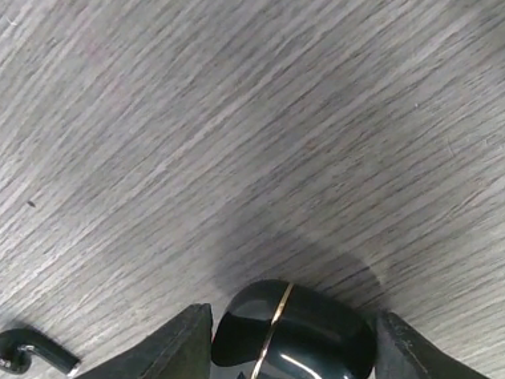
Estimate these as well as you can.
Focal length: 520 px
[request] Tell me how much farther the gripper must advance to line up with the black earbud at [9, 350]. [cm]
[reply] 1.0
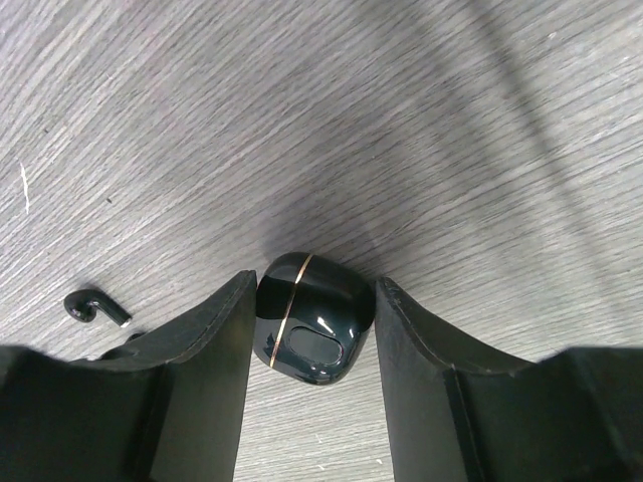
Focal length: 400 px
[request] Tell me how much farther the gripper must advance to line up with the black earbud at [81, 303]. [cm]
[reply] 1.6
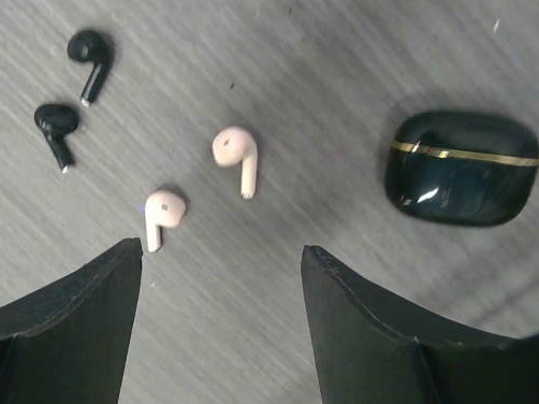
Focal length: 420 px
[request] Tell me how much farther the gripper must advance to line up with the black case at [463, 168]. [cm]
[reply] 2.7
